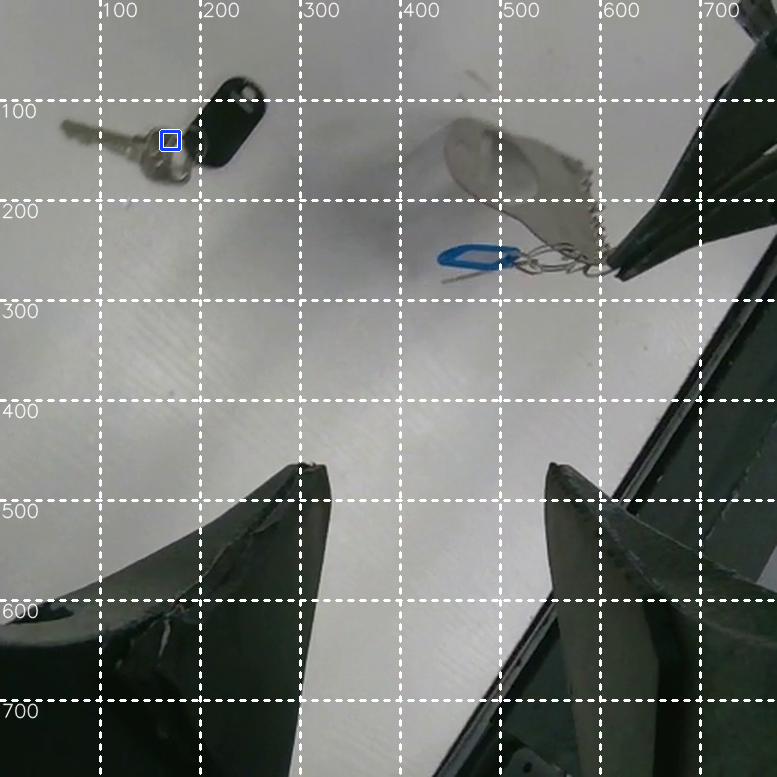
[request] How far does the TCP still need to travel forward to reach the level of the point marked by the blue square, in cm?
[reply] The point marked by the blue square is 20cm ahead.
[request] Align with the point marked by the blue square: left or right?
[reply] Left!
